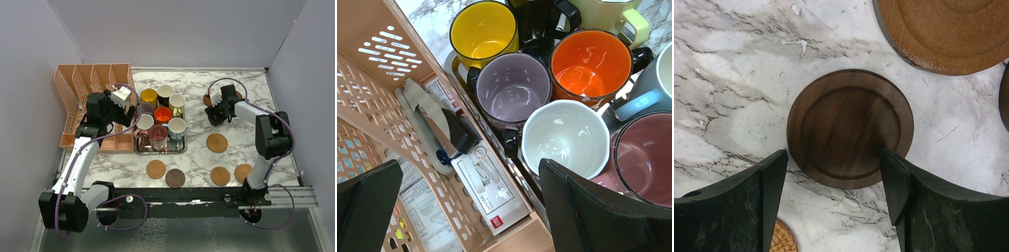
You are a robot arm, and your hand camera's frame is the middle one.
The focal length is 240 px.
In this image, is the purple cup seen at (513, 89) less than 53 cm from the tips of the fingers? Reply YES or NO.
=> YES
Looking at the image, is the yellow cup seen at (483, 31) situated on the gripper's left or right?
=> right
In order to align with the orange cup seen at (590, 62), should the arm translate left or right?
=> right
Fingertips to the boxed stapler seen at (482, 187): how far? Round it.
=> 0.16 m
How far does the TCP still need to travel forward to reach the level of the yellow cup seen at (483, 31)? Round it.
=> 0.26 m
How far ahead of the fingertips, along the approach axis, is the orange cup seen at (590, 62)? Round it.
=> 0.20 m
